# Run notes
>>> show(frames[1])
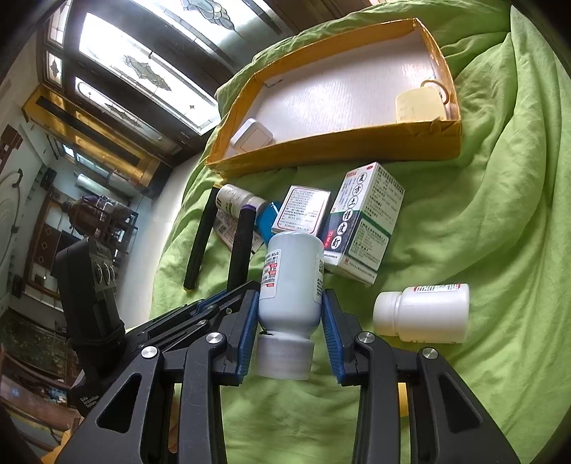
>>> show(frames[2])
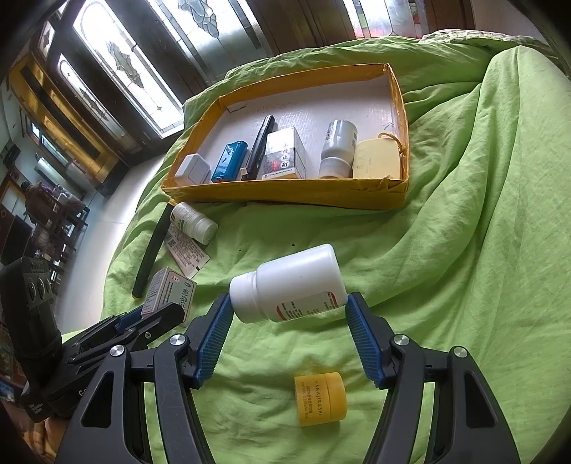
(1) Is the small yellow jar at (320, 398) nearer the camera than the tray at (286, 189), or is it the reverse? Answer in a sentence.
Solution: The closer one is the small yellow jar.
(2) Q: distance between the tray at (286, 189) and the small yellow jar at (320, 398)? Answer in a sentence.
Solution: The distance is about 17 cm.
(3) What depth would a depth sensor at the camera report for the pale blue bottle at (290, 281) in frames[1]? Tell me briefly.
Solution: Maybe 10 cm.
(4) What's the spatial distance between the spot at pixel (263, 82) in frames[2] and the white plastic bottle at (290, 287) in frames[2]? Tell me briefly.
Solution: Around 36 cm, point to point.
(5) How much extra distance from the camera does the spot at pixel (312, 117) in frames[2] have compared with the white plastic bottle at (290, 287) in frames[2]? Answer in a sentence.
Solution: My estimate is 17 cm.
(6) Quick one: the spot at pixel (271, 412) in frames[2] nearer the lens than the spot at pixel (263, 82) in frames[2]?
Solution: Yes
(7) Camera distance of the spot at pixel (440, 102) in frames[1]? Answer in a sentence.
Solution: I'd say 12 cm.
